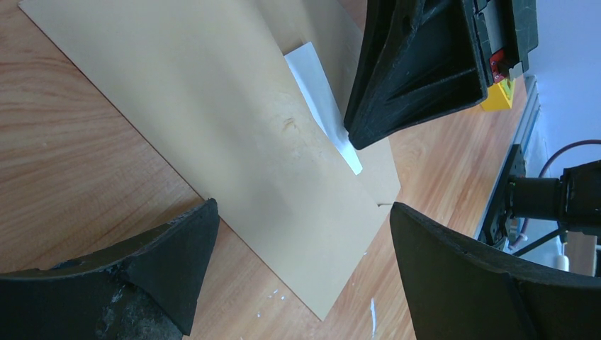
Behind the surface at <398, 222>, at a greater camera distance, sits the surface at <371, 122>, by 0.045 m.
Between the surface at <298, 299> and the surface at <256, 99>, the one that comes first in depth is the surface at <256, 99>.
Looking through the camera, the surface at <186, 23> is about 0.142 m away.
